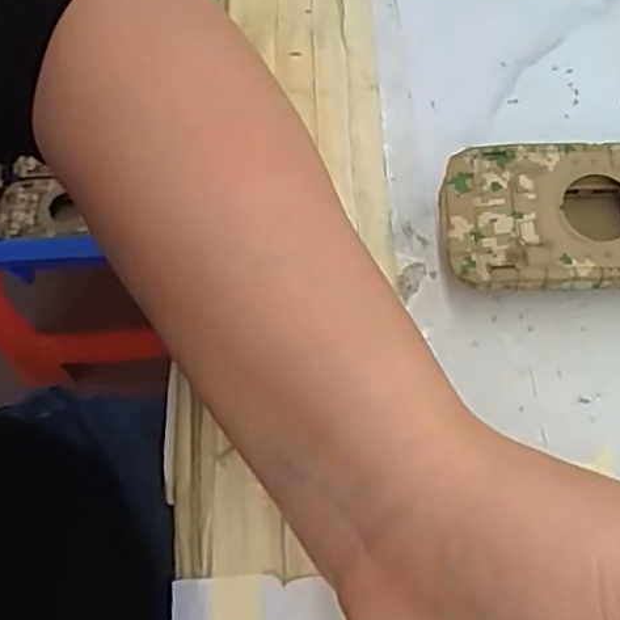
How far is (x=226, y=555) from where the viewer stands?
23.9 cm

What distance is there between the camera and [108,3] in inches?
9.69

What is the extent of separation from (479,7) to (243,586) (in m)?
0.227

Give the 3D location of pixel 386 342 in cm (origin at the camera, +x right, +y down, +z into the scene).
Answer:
(1.9, 0.7, 18.1)

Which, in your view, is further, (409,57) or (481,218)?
(409,57)

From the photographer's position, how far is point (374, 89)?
0.286 m

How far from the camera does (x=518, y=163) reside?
0.244m

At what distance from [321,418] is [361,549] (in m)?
0.029

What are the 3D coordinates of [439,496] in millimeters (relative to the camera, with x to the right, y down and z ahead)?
(27, 37, 159)

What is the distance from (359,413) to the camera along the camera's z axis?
0.174m

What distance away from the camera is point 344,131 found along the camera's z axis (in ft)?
0.912

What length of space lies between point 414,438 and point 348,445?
16mm

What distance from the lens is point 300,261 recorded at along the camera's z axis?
0.194m

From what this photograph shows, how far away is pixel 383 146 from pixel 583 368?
109mm

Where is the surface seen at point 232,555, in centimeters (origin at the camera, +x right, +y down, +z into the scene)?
(-2.1, 6.9, 23.8)

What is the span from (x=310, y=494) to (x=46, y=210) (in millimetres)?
470

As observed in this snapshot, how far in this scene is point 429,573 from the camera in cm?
15.8

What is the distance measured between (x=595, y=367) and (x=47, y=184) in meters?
0.467

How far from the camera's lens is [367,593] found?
0.171 meters

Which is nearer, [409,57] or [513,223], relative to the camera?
[513,223]

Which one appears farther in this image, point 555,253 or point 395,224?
point 395,224
